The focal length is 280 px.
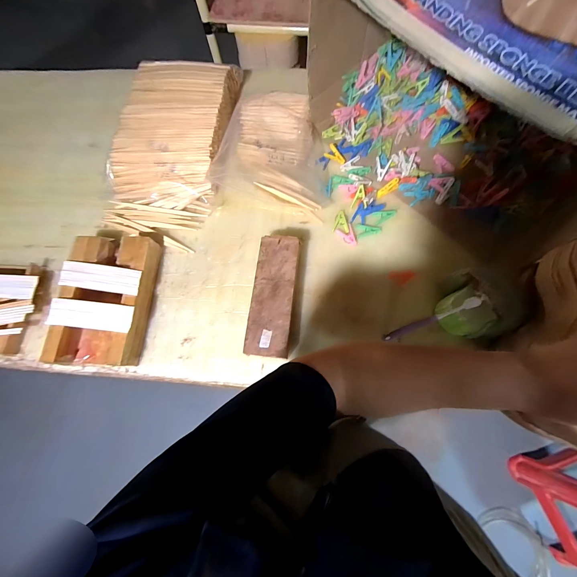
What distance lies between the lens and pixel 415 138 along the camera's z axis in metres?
0.695

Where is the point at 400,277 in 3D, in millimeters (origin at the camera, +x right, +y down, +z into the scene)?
(237, -23, 594)

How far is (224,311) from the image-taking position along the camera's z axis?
60.7 cm

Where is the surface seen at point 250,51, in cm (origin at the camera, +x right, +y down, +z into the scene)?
(-11.5, -72.8, 86.3)

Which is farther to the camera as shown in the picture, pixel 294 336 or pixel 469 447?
pixel 469 447

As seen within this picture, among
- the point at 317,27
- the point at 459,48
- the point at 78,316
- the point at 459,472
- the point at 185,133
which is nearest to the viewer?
the point at 459,48

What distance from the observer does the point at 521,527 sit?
1.119 m

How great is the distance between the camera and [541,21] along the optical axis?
38.3cm

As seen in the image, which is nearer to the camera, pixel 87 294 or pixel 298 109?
pixel 87 294

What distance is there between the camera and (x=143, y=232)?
65.2 cm

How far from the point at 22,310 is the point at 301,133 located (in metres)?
0.863

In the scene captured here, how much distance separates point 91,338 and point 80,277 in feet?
0.446

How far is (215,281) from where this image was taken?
63.0 centimetres

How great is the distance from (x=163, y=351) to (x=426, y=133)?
813 mm

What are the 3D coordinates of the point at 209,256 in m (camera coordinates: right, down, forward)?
(-0.183, -0.075, 0.647)

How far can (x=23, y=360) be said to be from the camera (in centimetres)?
61.2

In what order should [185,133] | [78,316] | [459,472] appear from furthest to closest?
[459,472]
[185,133]
[78,316]

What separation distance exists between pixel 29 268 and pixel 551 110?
3.172 feet

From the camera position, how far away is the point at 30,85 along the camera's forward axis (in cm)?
75.4

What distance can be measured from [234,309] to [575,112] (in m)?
0.608

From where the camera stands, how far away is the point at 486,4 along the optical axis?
40.2cm

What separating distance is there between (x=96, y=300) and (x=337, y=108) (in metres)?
0.728

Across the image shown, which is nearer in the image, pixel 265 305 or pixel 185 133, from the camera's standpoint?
pixel 265 305
